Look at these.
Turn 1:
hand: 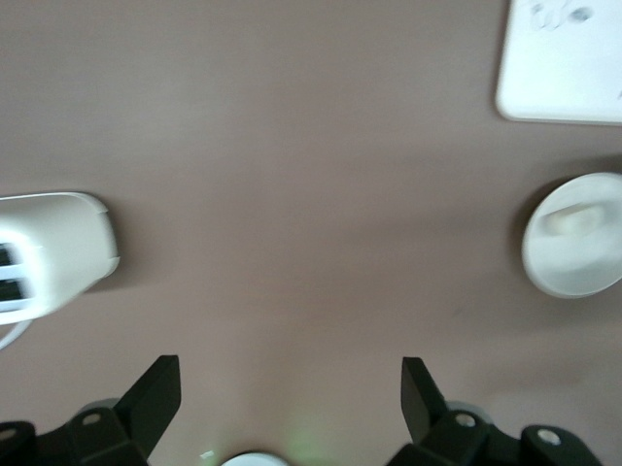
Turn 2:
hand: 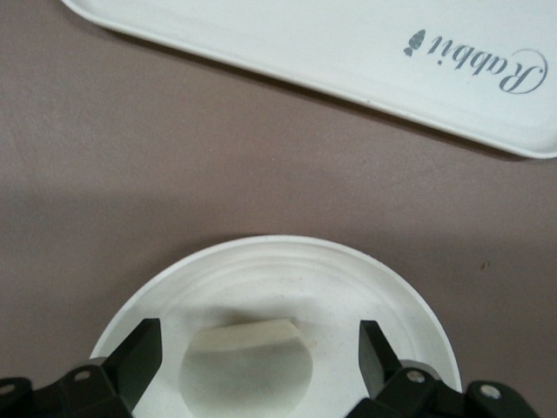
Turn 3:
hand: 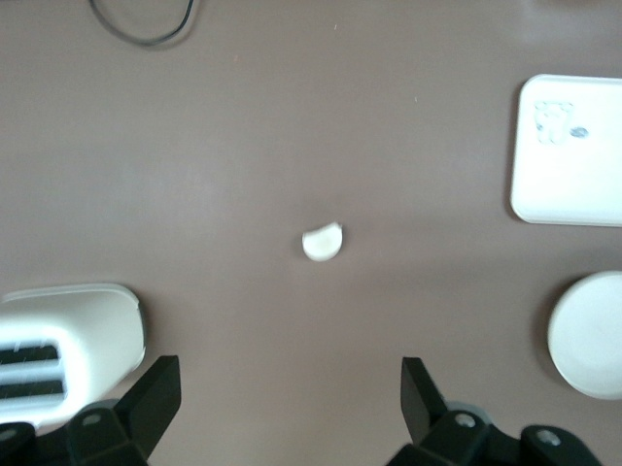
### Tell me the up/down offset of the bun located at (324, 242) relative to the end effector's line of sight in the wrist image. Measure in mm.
Up 19 millimeters.

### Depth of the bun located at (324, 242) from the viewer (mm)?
564 millimeters.

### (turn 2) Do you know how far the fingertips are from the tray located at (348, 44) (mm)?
161 millimeters.

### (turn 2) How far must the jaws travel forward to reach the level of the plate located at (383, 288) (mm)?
19 millimeters.

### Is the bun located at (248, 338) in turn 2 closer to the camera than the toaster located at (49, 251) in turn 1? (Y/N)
Y.

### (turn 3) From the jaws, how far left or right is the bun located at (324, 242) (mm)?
Right 25 millimeters.

